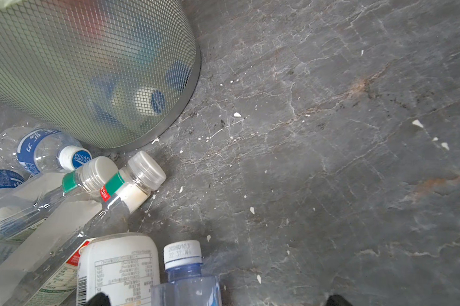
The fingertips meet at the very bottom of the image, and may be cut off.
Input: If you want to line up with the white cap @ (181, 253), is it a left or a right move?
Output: Left.
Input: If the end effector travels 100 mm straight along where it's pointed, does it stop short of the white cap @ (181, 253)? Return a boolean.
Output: False
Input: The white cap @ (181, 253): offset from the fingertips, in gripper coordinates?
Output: Left 28 mm, down 44 mm, forward 72 mm.
